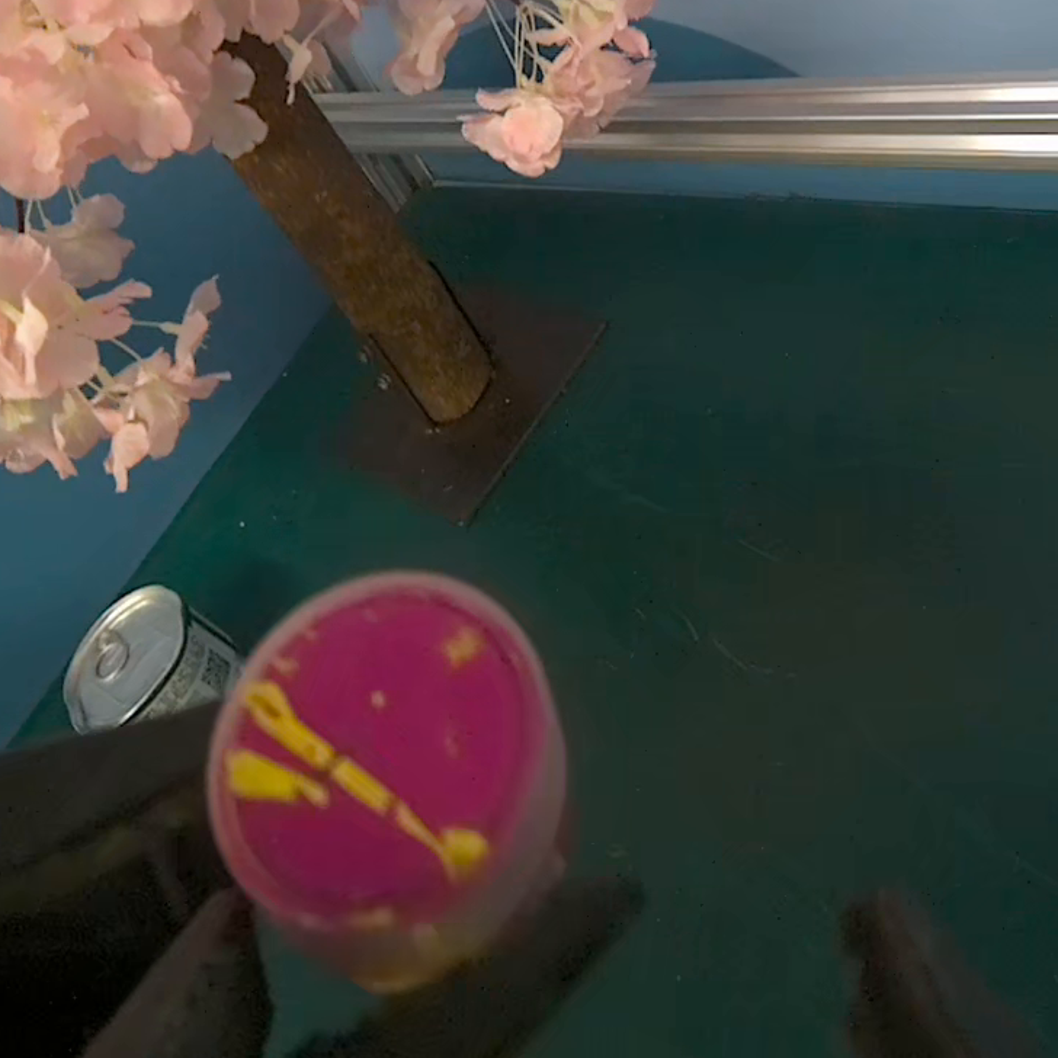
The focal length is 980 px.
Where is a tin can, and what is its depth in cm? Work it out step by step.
Location: (153, 660)
Opposite edges: (63, 679), (218, 631)
Apparent size = sqrt((218 - 63)**2 + (679 - 631)**2) = 162 px
Real size ~ 8.5 cm
Distance = focal length * real size / apparent size = 980 * 8.5 / 162 = 51.4 cm
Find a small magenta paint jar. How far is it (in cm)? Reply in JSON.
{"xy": [385, 752], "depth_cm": 9.0}
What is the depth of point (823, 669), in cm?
40.7
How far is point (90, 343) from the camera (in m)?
0.307
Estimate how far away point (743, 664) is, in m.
0.424
